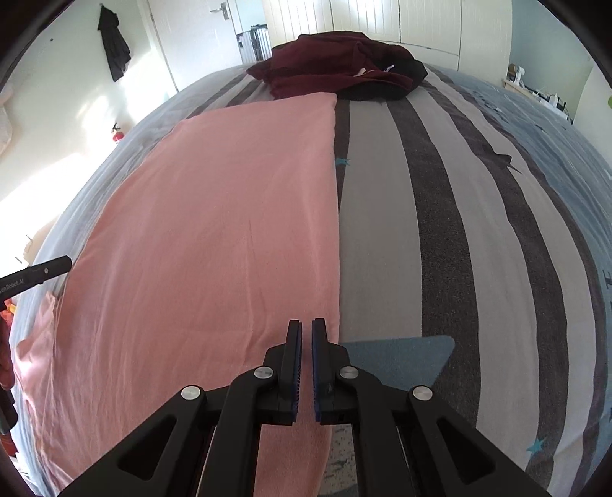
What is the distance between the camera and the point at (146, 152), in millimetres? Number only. 330
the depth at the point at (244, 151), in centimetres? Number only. 23.3
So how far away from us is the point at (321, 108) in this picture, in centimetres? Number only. 27.5
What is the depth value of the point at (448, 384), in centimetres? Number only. 10.2
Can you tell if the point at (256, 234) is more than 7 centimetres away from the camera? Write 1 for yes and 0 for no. 1
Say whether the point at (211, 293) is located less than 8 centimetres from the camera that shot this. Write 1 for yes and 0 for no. 0
